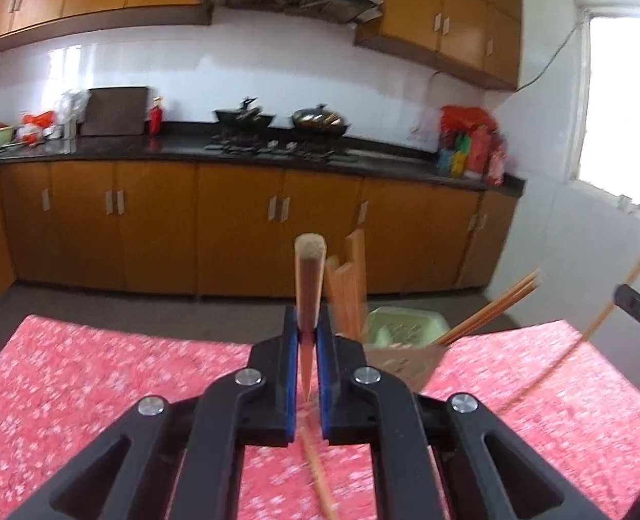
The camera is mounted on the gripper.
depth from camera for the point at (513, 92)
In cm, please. 162.8 cm from the camera.
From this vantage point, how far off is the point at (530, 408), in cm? Somewhere near 38.8 cm.
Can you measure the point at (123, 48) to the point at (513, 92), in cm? My estimate is 250.1 cm.
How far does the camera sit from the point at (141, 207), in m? Depth: 1.187 m.
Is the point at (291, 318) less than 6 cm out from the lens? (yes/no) no
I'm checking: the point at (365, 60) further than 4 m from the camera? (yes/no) no
